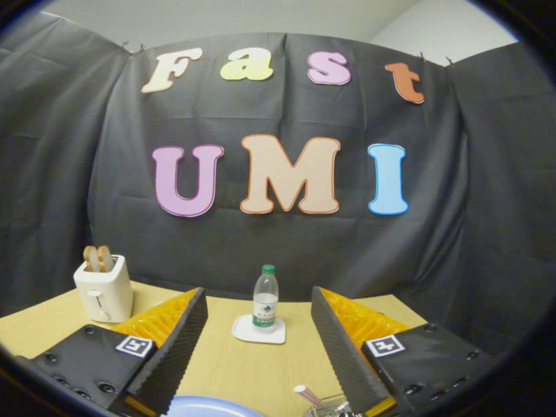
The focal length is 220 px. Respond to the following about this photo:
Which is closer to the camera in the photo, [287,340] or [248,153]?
[287,340]

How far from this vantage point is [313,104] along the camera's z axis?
762mm

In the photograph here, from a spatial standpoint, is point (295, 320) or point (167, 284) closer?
point (295, 320)

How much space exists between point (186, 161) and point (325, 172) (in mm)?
509

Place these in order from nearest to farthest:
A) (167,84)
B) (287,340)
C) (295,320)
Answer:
(287,340) < (295,320) < (167,84)

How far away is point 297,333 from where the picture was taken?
491mm

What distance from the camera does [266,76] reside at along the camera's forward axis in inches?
29.11

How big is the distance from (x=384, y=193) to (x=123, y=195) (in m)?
1.03

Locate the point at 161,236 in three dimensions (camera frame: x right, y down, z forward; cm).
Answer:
(-43.2, 12.4, 74.1)

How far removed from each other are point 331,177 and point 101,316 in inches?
33.65

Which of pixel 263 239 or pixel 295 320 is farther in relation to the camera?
pixel 263 239

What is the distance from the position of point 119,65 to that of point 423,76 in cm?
161.4

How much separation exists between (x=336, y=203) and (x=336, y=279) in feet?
1.09

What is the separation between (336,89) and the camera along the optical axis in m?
0.77

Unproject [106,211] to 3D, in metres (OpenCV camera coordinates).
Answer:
(-0.706, 0.020, 0.715)

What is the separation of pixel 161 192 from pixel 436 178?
3.702ft

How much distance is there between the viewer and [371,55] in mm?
769

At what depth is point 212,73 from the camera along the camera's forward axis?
0.73m

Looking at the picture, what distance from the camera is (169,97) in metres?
0.72

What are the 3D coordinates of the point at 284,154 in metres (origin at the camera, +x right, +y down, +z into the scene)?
(0.025, -0.218, 0.760)

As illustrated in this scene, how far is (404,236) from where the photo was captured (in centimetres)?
78.0

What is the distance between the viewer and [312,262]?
30.64 inches

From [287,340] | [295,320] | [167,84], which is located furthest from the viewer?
[167,84]
